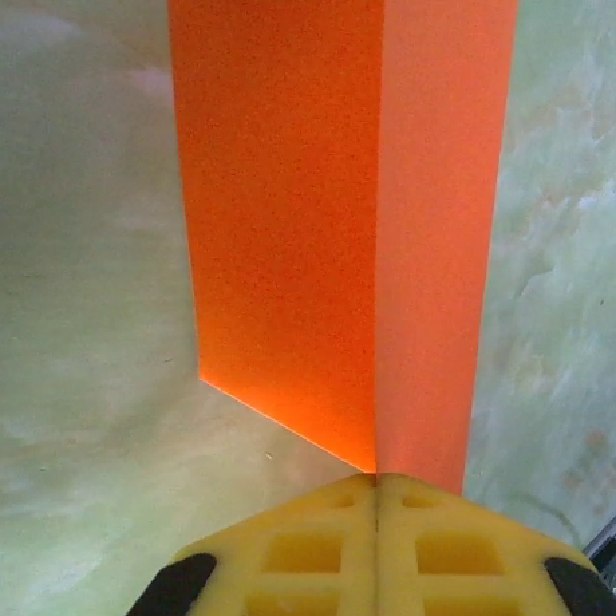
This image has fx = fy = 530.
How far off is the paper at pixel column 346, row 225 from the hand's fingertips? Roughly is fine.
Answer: Around 2 inches to the paper at pixel column 346, row 225.
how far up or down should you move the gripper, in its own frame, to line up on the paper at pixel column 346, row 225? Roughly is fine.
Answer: Move 2 inches up.
